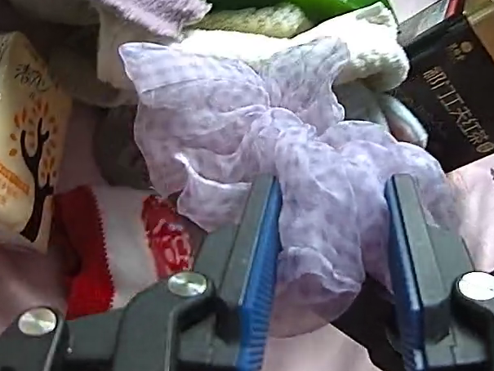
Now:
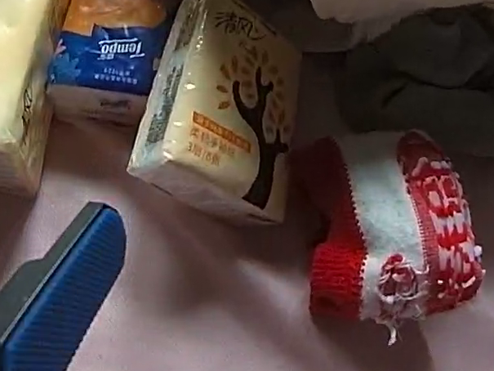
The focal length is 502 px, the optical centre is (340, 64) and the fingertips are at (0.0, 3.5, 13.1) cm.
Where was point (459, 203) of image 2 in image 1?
[187, 260]
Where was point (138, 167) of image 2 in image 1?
out of view
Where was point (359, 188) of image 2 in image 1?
[111, 236]
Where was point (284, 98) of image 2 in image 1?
[55, 145]
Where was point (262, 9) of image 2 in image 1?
[46, 52]
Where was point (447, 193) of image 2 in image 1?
[179, 251]
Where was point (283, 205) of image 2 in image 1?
[47, 239]
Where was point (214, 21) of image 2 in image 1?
[13, 72]
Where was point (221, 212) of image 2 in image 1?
out of view
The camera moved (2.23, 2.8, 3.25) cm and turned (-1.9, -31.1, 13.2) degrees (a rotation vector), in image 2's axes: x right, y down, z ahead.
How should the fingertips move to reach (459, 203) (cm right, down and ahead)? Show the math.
Same point in image 1: (187, 260)
Lens distortion: too large to triangulate
Estimated depth ≈ 15.9 cm
Right of the camera ≈ 4.0 cm
Down from the camera ≈ 4.6 cm
From the fingertips = (right, down, depth) - fingertips = (4.0, 4.6, 15.9) - (0.0, 3.5, 13.1) = (4.0, 1.1, 2.8) cm
Between the fingers? no
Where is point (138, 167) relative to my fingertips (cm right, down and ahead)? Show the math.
Same point in image 1: out of view, so can't triangulate
Estimated depth ≈ 13.9 cm
Right of the camera ≈ -6.0 cm
Down from the camera ≈ 3.1 cm
From the fingertips = (right, down, depth) - fingertips = (-6.0, 3.1, 13.9) - (0.0, 3.5, 13.1) = (-6.0, -0.4, 0.8) cm
Between the fingers? no
